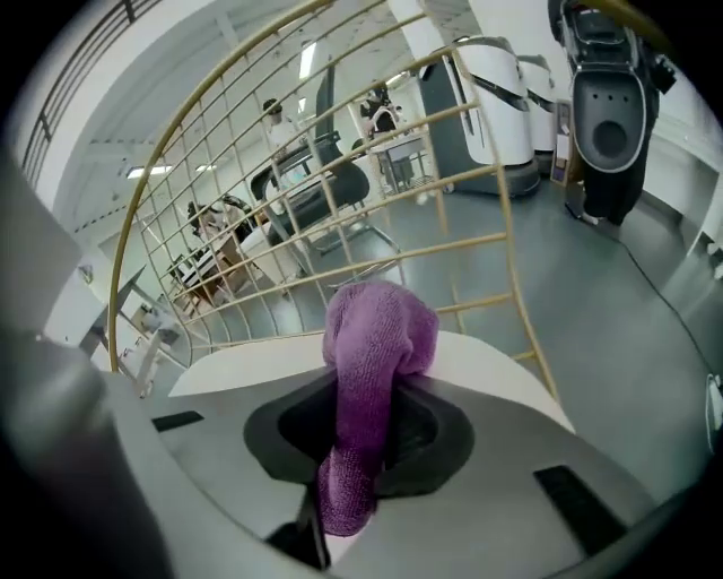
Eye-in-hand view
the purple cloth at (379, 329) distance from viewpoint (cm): 8.2
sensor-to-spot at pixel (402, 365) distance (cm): 8.5
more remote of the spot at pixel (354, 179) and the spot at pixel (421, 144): spot at pixel (421, 144)
